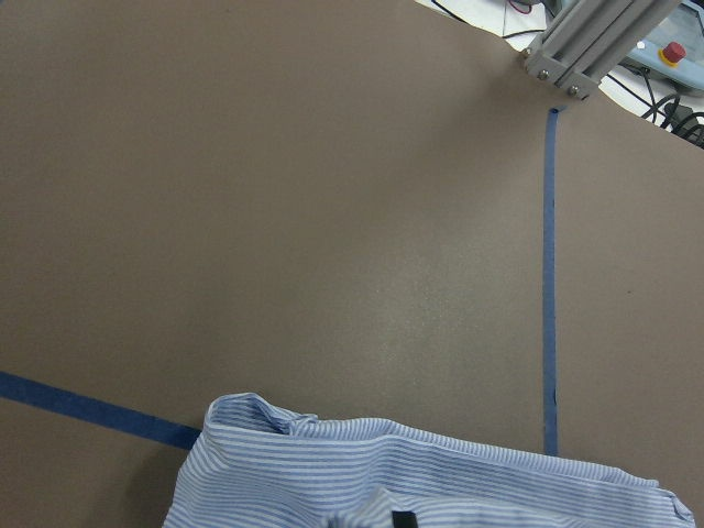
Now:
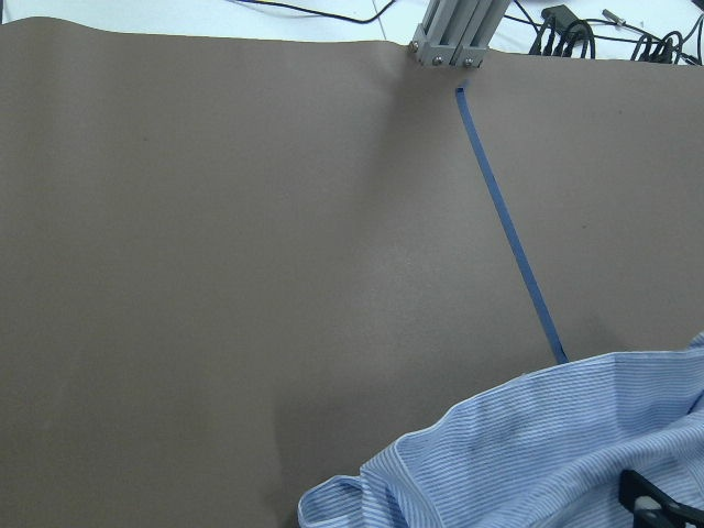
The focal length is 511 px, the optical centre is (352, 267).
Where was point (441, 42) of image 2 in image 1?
[555, 56]
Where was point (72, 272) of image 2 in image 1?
[97, 87]
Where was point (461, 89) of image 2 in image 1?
[556, 111]
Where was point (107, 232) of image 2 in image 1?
[149, 71]
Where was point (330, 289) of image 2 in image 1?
[339, 222]
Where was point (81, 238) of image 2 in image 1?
[122, 64]
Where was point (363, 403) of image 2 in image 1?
[320, 341]
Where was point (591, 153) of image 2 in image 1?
[664, 228]
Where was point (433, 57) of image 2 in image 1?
[541, 69]
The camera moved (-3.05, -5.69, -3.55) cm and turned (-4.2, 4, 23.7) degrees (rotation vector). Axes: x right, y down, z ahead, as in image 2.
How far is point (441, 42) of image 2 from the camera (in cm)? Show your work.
In image 1: (555, 56)
Lens distortion: small
With the camera's turn undone = (555, 56) rotated by (4.2, -4, -23.7) degrees = (412, -43)
Parallax in y = -43 - 42 = -85 px
Pixels from centre = -43 - 267 = -310 px
Depth = (focal length * move down - pixels from centre * move ahead) / parallax = (511 * (-5.69) - (-310) * (-3.55)) / (-85) = (-2907.59 - 1100.5) / (-85) = -4008.09 / (-85) = 47.2 cm
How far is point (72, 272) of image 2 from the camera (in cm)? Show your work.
In image 1: (97, 87)
Lens distortion: small
With the camera's turn undone = (97, 87) rotated by (4.2, -4, -23.7) degrees = (-18, 171)
Parallax in y = 171 - 272 = -101 px
Pixels from centre = 171 - 267 = -96 px
Depth = (focal length * move down - pixels from centre * move ahead) / parallax = (511 * (-5.69) - (-96) * (-3.55)) / (-101) = (-2907.59 - 340.8) / (-101) = -3248.39 / (-101) = 32.2 cm
